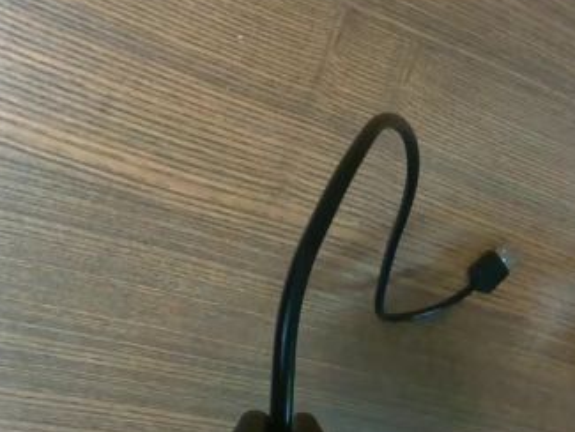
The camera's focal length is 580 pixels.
**Question:** At what distance from the camera does point (259, 197) appear?
(A) 19.1 inches
(B) 38.8 inches
(C) 9.4 inches
(D) 78.9 inches
**Answer:** (C)

**Question:** If you measured straight from point (317, 2) to point (259, 197) with a ruler, what would you get?
(A) 0.4 inches
(B) 1.6 inches
(C) 0.8 inches
(D) 3.3 inches
**Answer:** (D)

**Question:** Tell me how far into the scene point (273, 278) sits, measured from the camera.
(A) 5.1 inches
(B) 18.2 inches
(C) 9.6 inches
**Answer:** (C)

**Question:** Pick the nearer of point (360, 137) and point (554, 220).
(A) point (360, 137)
(B) point (554, 220)
**Answer:** (A)

**Question:** How far is point (529, 32) from where the picture was taken?
(A) 10.7 inches
(B) 23.2 inches
(C) 50.4 inches
**Answer:** (A)

**Question:** How far is point (163, 231) from where the picture was taken?
(A) 9.0 inches
(B) 5.2 inches
**Answer:** (A)

**Question:** Depth to point (317, 2), please.
(A) 9.4 inches
(B) 30.4 inches
(C) 16.9 inches
(D) 5.2 inches
**Answer:** (A)

